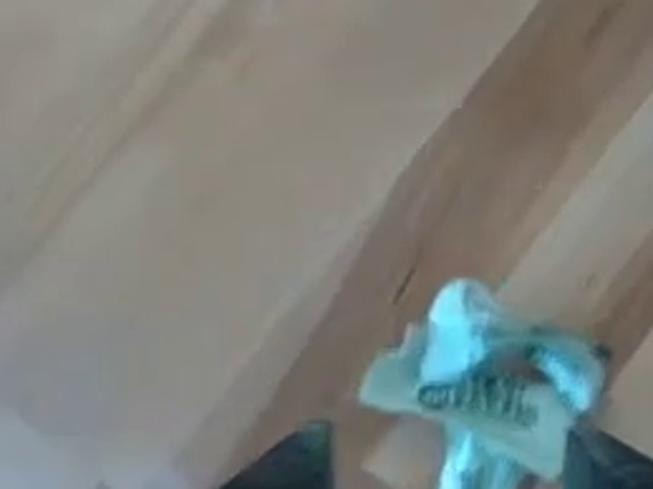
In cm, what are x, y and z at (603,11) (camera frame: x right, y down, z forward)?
(8.5, -7.1, 25.0)

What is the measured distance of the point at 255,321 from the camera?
0.233 meters

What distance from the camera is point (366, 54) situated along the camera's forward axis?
24.5cm

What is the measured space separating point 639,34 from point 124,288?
0.560 ft

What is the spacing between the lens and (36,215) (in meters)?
0.235

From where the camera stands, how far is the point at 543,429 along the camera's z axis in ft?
0.745

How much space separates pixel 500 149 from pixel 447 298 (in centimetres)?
4.8

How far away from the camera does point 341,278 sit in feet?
0.773

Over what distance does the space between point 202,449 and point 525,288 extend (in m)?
0.104

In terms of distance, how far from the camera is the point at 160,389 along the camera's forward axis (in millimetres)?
229

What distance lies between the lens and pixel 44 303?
232 millimetres

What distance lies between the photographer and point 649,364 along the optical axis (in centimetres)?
23.5

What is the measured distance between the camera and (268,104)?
242 millimetres

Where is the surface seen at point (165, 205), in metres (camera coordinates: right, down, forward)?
(-0.045, -0.010, 0.237)

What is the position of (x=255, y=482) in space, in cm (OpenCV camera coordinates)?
(-0.7, 2.5, 8.3)

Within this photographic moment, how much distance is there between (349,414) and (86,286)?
0.082m

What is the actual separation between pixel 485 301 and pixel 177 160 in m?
0.096

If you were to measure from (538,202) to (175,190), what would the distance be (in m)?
0.105
